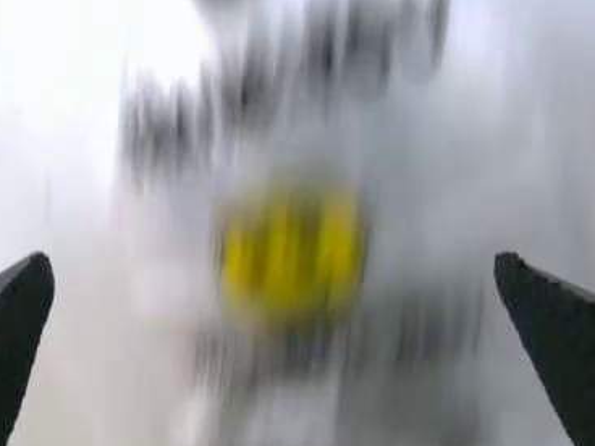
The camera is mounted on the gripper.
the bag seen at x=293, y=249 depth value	35.0 cm
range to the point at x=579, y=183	36.1 cm
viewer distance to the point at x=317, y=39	32.2 cm
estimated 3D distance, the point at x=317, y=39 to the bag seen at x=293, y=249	10.0 cm
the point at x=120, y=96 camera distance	41.6 cm
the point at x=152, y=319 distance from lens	43.0 cm
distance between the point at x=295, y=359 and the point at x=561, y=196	17.8 cm
